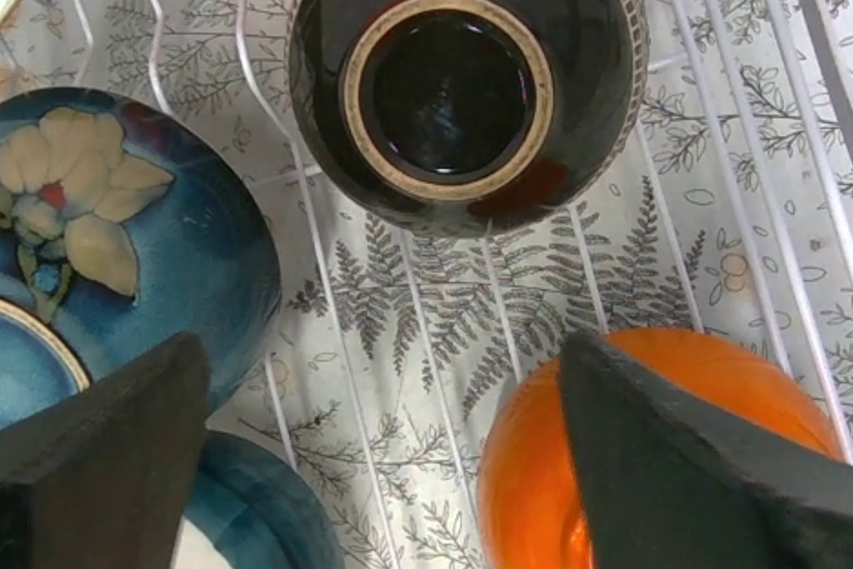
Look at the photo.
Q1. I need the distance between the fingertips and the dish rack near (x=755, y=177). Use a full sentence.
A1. From the end effector fingertips to the dish rack it is 190 mm.

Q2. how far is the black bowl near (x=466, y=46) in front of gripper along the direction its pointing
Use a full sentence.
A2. Along the tool axis, the black bowl near (x=466, y=46) sits beyond the tool tip by 80 mm.

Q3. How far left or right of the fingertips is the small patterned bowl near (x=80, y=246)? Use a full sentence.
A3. The lateral offset of the small patterned bowl near (x=80, y=246) from the gripper fingertips is 79 mm to the left.

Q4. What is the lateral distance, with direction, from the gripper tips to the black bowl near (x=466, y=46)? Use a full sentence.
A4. The side offset from the fingertips to the black bowl near (x=466, y=46) works out to 20 mm to the right.

